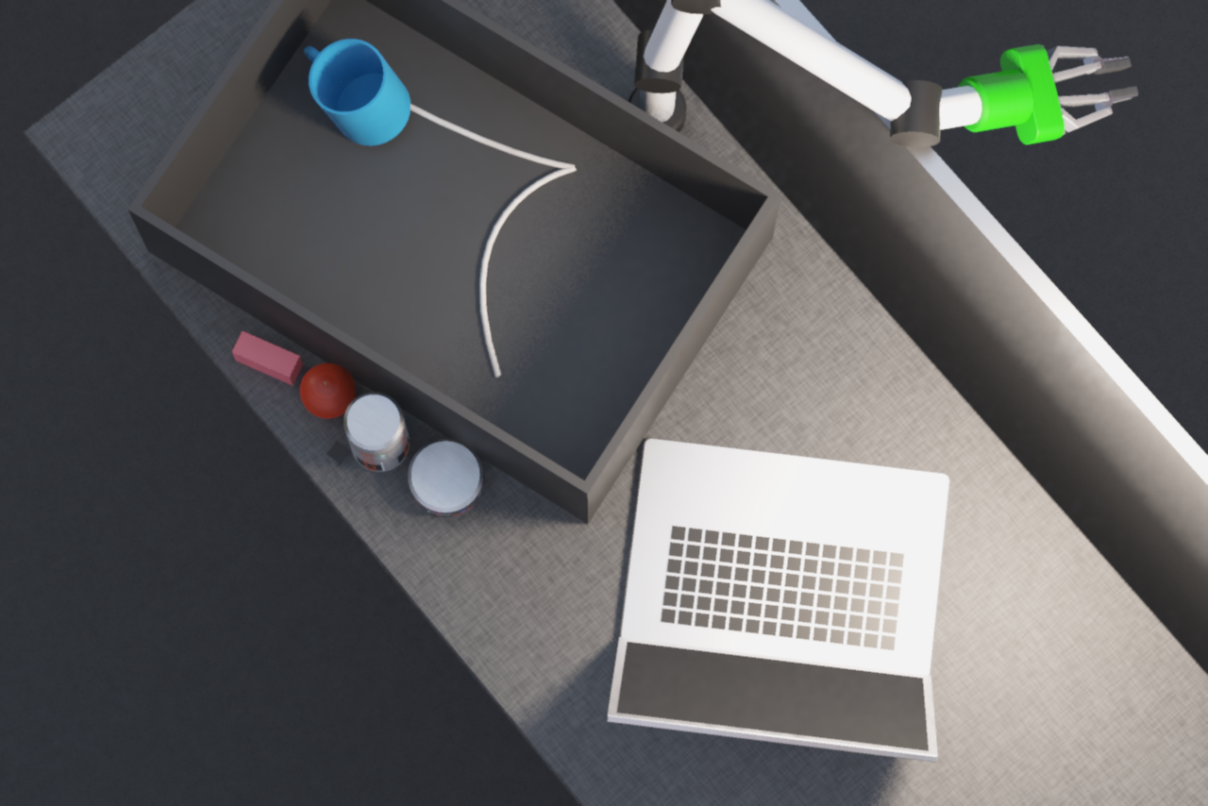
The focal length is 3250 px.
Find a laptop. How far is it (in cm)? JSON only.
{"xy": [782, 599], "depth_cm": 363.8}
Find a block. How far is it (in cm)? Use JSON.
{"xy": [267, 358], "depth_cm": 367.2}
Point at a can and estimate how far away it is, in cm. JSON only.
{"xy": [445, 478], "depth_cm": 364.6}
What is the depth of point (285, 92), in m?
3.784
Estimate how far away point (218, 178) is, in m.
3.760
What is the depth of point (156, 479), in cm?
450.4
